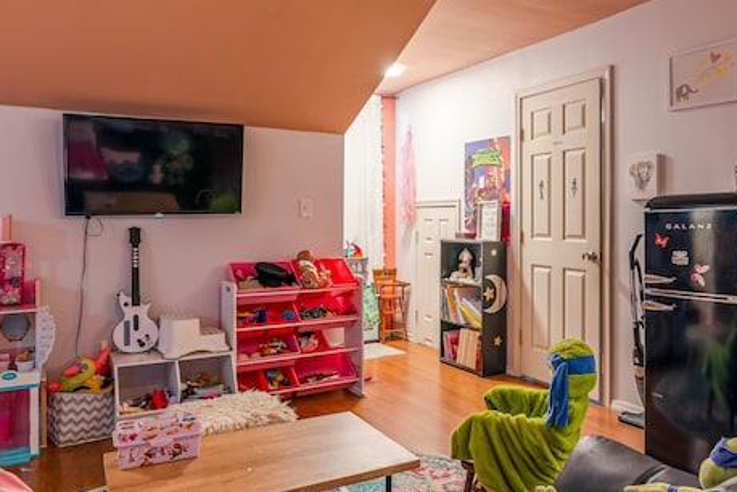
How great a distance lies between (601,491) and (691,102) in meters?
2.32

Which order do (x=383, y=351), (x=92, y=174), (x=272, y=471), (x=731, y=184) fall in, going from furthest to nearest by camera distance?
1. (x=383, y=351)
2. (x=92, y=174)
3. (x=731, y=184)
4. (x=272, y=471)

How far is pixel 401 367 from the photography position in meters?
4.89

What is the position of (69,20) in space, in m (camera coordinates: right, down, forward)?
(-1.48, -1.13, 3.08)

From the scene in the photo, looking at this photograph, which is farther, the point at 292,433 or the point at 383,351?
the point at 383,351

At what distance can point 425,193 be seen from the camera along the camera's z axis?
5.70 meters

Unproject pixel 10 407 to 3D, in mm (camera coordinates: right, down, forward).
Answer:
(-1864, 843, 3355)

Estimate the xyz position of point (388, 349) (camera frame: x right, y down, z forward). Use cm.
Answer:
(20, 96, 556)

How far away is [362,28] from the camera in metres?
3.47

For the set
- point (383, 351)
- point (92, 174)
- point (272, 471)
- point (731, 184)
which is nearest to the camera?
point (272, 471)

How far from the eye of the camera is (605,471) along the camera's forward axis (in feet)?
6.32

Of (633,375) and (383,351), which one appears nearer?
(633,375)

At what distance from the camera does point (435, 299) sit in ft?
18.1

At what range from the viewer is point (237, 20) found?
128 inches

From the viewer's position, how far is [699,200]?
268 cm

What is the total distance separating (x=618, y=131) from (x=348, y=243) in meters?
2.98

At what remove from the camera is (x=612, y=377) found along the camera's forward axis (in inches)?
148

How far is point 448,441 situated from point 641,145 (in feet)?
6.88

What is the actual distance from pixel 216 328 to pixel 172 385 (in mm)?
435

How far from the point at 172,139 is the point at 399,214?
112 inches

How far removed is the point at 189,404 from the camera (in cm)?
334

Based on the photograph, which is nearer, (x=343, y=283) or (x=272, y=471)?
(x=272, y=471)

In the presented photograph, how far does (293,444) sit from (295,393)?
6.19ft
